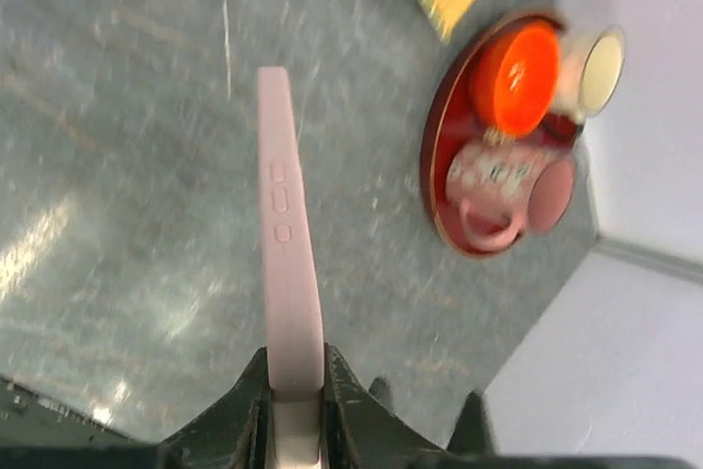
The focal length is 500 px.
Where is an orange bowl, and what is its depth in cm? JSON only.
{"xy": [513, 84], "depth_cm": 56.2}
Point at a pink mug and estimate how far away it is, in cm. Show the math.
Position in the image: (513, 188)
Opposite edges: (446, 193), (569, 202)
Size in pixels = √((569 − 446)² + (202 − 193)²) = 123 px
True size ≈ 13.6 cm
Distance from the camera = focal length × true size / size in pixels = 500 × 13.6 / 123 = 55.3 cm
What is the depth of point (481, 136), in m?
0.61
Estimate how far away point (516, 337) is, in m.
0.88
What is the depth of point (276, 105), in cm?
17.6
